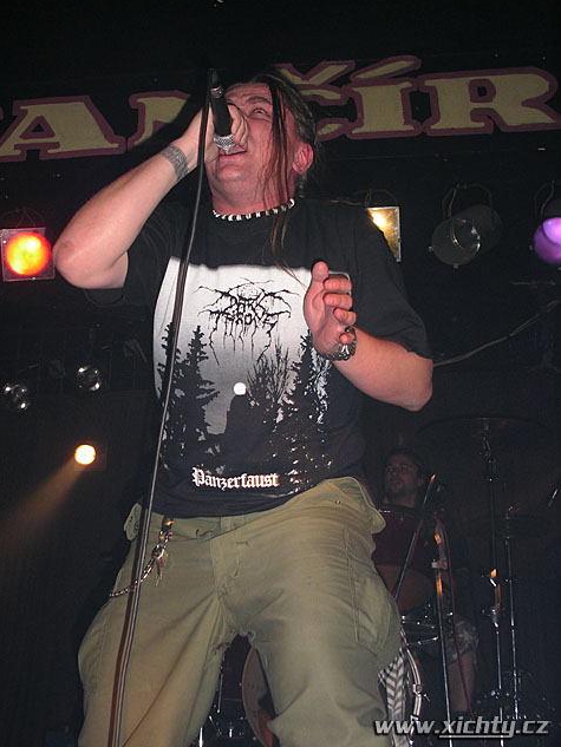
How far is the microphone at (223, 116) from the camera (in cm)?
166.0
